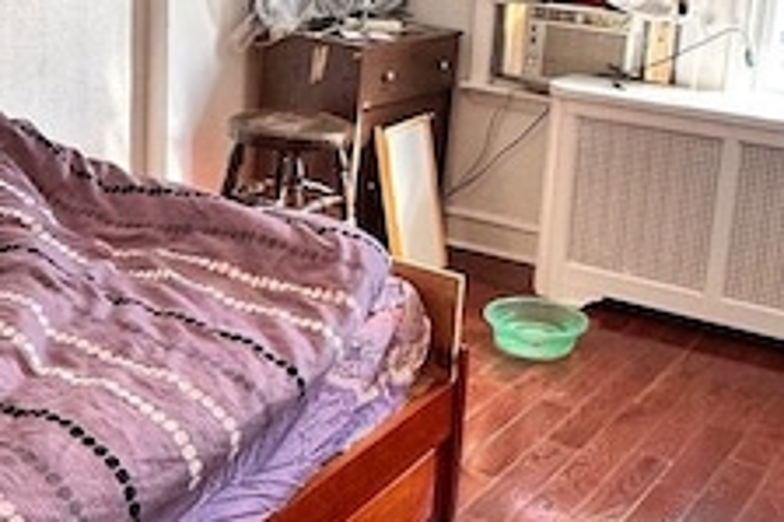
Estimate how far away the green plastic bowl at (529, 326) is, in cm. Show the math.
Endpoints: (485, 325), (588, 325)
True size ~ 29.5 cm
Apparent size = 588 - 485 = 103 px
Focal length ~ 1240 px
Distance from the camera = focal length * true size / apparent size = 1240 * 29.5 / 103 = 355.1 cm
